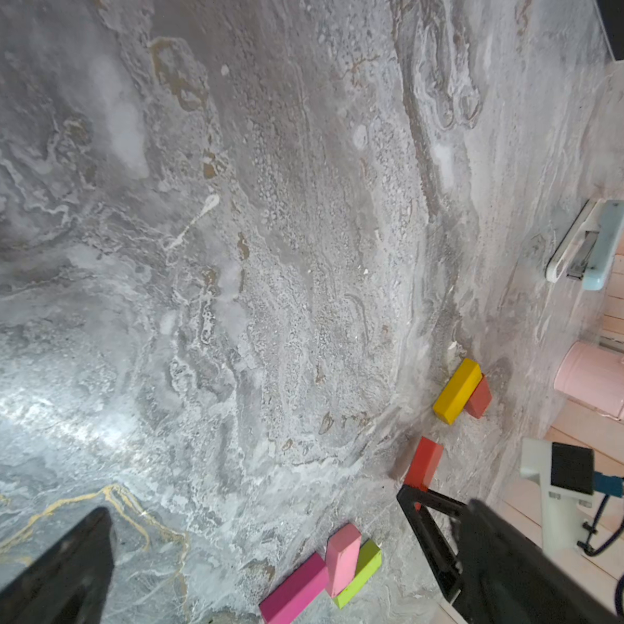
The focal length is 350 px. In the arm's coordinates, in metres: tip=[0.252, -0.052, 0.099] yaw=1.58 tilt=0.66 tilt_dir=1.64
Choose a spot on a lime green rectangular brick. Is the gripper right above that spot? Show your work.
Lime green rectangular brick: at (371, 557)
Spot straight below the gripper: (170, 373)
Offset right in the picture ≈ 0.158 m
Offset up in the picture ≈ -0.256 m
Picture right, in the arm's axes = (cos(yaw), sin(yaw)) = (cos(1.58), sin(1.58)) = (-0.009, 1.000)
Picture up, in the arm's axes = (-sin(yaw), cos(yaw)) = (-1.000, -0.009)
Move = offset right * picture right + offset up * picture up = 0.158 * (-0.009, 1.000) + (-0.256) * (-1.000, -0.009) = (0.255, 0.160) m
Target = tip + move = (0.252, -0.052) + (0.255, 0.160) = (0.507, 0.108) m
Distance to move = sqrt(0.255^2 + 0.160^2) = 0.301 m
Lined up (within 0.02 m)? 0.301 >= 0.02, so no
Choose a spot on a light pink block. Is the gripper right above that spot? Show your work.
Light pink block: at (343, 544)
Spot straight below the gripper: (170, 373)
Offset right in the picture ≈ 0.116 m
Offset up in the picture ≈ -0.202 m
Picture right, in the arm's axes = (cos(yaw), sin(yaw)) = (cos(1.58), sin(1.58)) = (-0.009, 1.000)
Picture up, in the arm's axes = (-sin(yaw), cos(yaw)) = (-1.000, -0.009)
Move = offset right * picture right + offset up * picture up = 0.116 * (-0.009, 1.000) + (-0.202) * (-1.000, -0.009) = (0.201, 0.118) m
Target = tip + move = (0.252, -0.052) + (0.201, 0.118) = (0.453, 0.066) m
Distance to move = sqrt(0.201^2 + 0.118^2) = 0.233 m
Lined up (within 0.02 m)? 0.233 >= 0.02, so no
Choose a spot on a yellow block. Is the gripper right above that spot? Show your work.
Yellow block: at (464, 382)
Spot straight below the gripper: (170, 373)
Offset right in the picture ≈ 0.264 m
Offset up in the picture ≈ -0.106 m
Picture right, in the arm's axes = (cos(yaw), sin(yaw)) = (cos(1.58), sin(1.58)) = (-0.009, 1.000)
Picture up, in the arm's axes = (-sin(yaw), cos(yaw)) = (-1.000, -0.009)
Move = offset right * picture right + offset up * picture up = 0.264 * (-0.009, 1.000) + (-0.106) * (-1.000, -0.009) = (0.104, 0.265) m
Target = tip + move = (0.252, -0.052) + (0.104, 0.265) = (0.356, 0.213) m
Distance to move = sqrt(0.104^2 + 0.265^2) = 0.285 m
Lined up (within 0.02 m)? 0.285 >= 0.02, so no
